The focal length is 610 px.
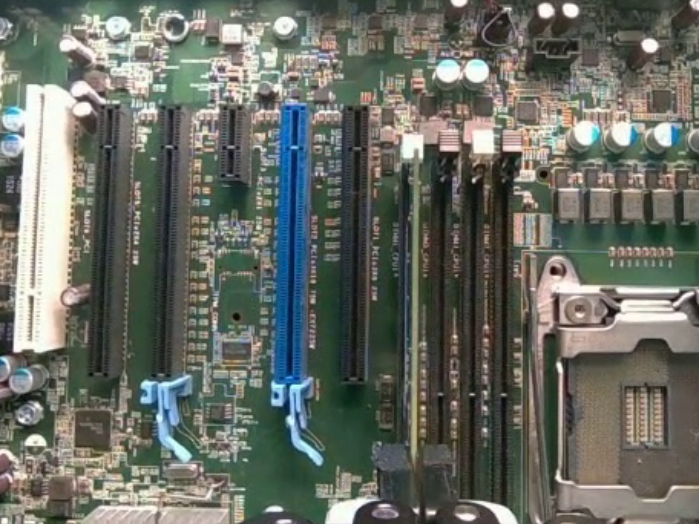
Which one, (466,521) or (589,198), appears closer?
(466,521)

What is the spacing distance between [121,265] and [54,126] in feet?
0.17

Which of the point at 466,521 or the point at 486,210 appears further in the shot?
the point at 486,210

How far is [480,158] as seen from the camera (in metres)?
0.18

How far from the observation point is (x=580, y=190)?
196 mm

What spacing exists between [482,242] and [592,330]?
4.5 cm

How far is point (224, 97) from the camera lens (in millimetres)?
208

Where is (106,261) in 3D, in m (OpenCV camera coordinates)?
(-0.079, 0.000, 0.201)

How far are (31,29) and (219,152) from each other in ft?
0.28

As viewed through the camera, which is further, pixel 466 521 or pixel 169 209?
pixel 169 209

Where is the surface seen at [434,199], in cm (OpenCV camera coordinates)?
(2.9, -2.1, 20.0)

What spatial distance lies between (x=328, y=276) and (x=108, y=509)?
10.4 centimetres

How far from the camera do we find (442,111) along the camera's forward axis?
0.20 meters

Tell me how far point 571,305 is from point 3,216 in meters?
0.19

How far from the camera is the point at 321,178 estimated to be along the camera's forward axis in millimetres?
205

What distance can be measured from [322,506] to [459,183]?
0.379 feet

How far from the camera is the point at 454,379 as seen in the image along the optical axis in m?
0.20

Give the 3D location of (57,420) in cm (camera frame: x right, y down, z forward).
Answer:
(-9.8, 5.3, 21.0)

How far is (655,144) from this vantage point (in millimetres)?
192

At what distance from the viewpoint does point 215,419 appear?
0.20 m

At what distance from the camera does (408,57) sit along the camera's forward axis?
0.20 metres
